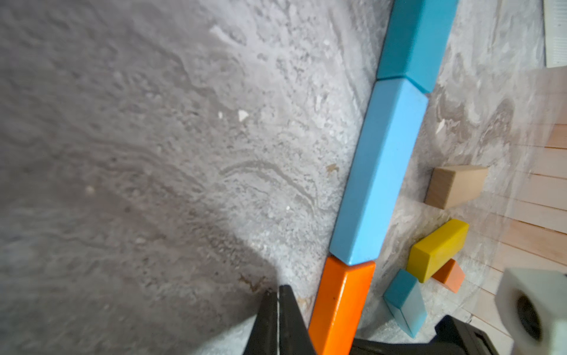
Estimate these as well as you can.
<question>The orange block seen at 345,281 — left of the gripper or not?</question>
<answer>No</answer>
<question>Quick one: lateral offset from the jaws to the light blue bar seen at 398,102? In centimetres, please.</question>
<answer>It's 5.3 centimetres right.</answer>
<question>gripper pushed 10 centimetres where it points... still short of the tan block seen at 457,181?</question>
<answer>No</answer>
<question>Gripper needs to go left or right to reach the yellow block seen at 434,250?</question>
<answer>Right!</answer>
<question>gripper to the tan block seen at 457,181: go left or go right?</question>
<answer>Right for the tan block seen at 457,181.</answer>
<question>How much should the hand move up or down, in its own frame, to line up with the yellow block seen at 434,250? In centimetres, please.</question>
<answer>Shift 3.8 centimetres down.</answer>
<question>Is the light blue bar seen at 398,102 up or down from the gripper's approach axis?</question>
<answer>Go up.</answer>
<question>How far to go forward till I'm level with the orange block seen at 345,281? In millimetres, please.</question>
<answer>The orange block seen at 345,281 is 6 millimetres ahead.</answer>
